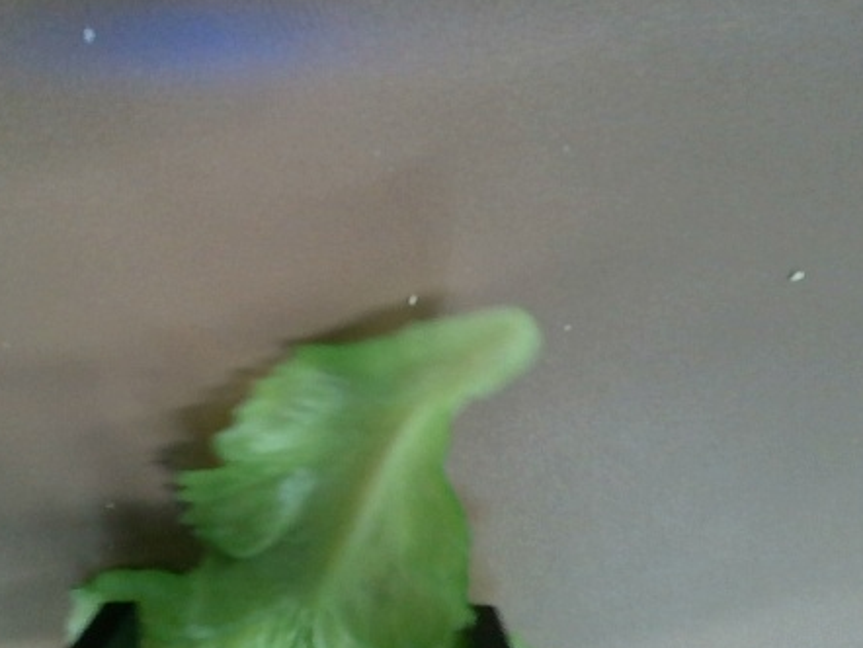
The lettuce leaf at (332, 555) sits 4 centimetres from the gripper's fingertips.
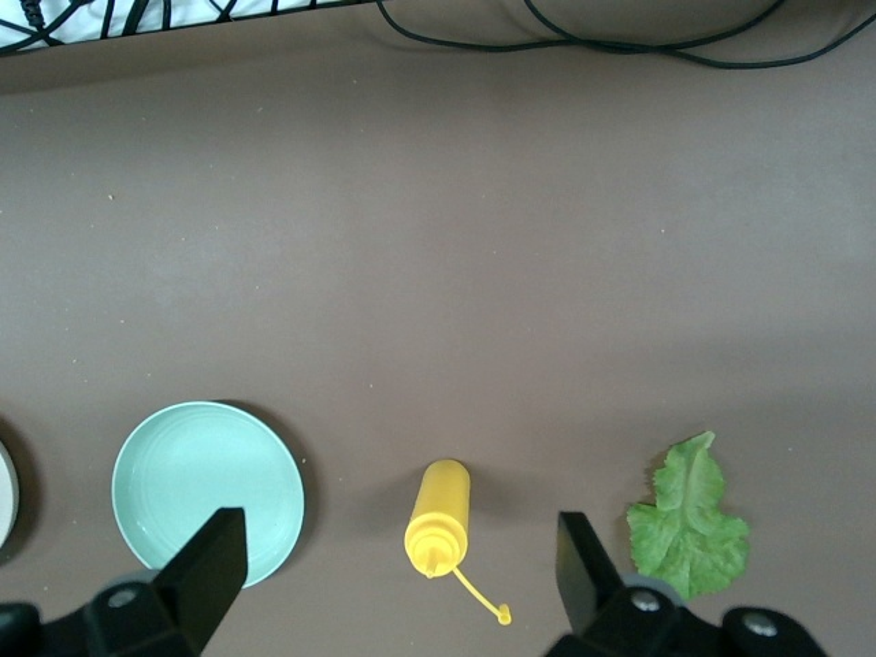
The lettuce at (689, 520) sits 44 centimetres from the gripper's fingertips.
